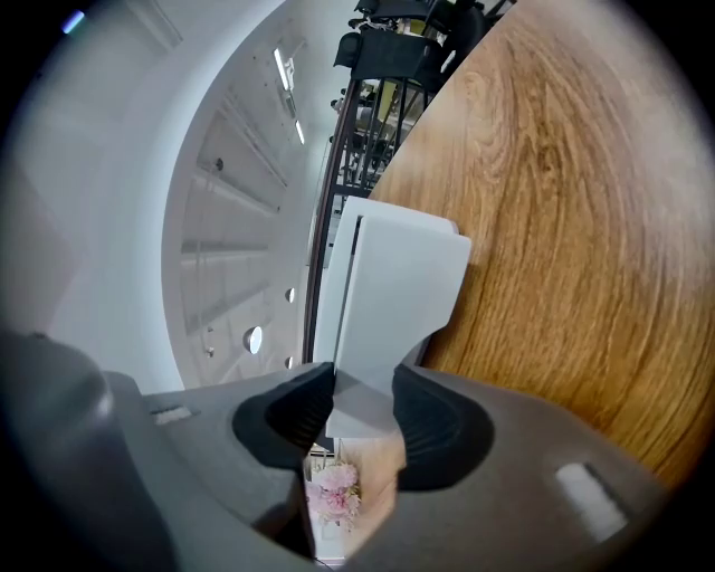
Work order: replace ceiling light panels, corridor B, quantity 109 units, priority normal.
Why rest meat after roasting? Resting lets the juices settle back through the meat, so less runs out when it is carved.
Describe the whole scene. A fisheye view shows a grey gripper with black fingertips at a white object beside a wood-grain surface. Dark chairs stand in the background near the top, and pink flowers are visible near the bottom. A white ceiling with lights fills much of the left side.
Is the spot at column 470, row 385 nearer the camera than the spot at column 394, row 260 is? Yes
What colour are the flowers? Pale pink
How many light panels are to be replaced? The work order lists 109 light panels to be replaced.
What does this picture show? A gripper's jaws are around a white, box-like object next to a wooden surface in an indoor room.
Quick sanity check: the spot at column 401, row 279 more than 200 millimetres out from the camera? No
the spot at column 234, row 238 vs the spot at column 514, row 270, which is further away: spot at column 234, row 238
